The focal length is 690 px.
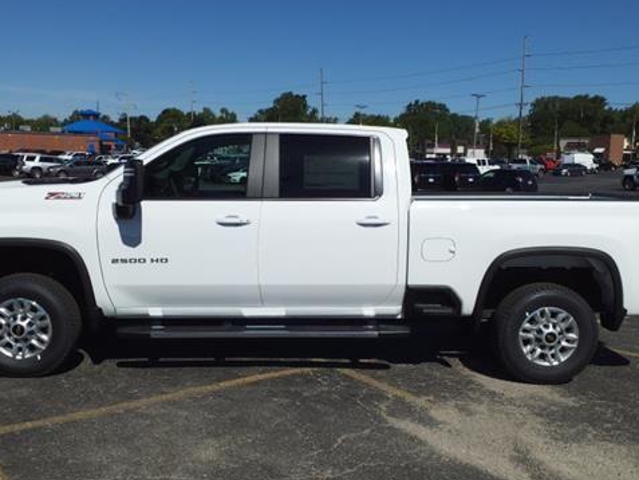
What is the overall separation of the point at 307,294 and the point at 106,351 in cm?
216

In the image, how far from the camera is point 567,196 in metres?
5.69

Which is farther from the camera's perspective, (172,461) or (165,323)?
(165,323)

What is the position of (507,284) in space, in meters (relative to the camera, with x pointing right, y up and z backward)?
(1.57, -0.38, -5.79)

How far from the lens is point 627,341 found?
23.2 feet

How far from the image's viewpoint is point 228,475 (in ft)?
12.8

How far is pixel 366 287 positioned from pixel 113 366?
2.30 m

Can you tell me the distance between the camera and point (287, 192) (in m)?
5.38

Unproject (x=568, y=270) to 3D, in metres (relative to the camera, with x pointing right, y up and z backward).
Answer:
(2.07, -0.25, -5.76)

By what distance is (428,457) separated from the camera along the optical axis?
13.7ft

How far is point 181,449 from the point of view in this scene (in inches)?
167

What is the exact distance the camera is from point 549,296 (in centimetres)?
542

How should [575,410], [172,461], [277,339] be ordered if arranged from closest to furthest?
1. [172,461]
2. [575,410]
3. [277,339]

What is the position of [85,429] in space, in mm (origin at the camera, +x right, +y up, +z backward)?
(-1566, -1265, -4528)

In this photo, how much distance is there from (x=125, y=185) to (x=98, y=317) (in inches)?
44.4

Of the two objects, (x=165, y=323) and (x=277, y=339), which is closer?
(x=165, y=323)

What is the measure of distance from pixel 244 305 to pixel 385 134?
177 cm

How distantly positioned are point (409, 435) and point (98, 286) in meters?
2.63

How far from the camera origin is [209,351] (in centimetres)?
626

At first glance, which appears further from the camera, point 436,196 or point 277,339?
point 277,339

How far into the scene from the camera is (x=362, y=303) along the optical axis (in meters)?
5.48

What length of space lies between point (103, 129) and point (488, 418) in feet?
212

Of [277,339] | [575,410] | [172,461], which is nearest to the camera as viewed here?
[172,461]
